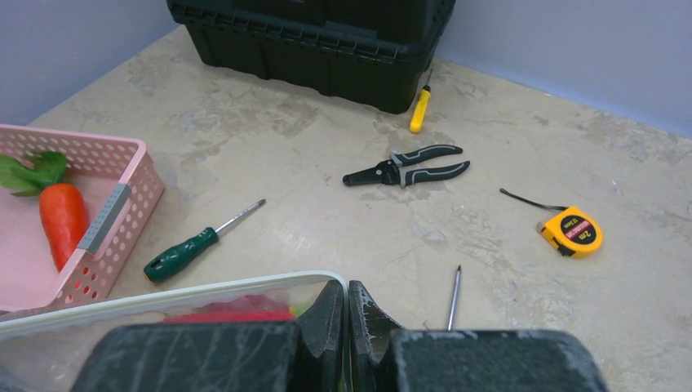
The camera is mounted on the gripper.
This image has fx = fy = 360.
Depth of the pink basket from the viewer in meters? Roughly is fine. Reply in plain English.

Its depth is about 0.42 meters.

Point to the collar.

I can't tell, because I don't see any collar.

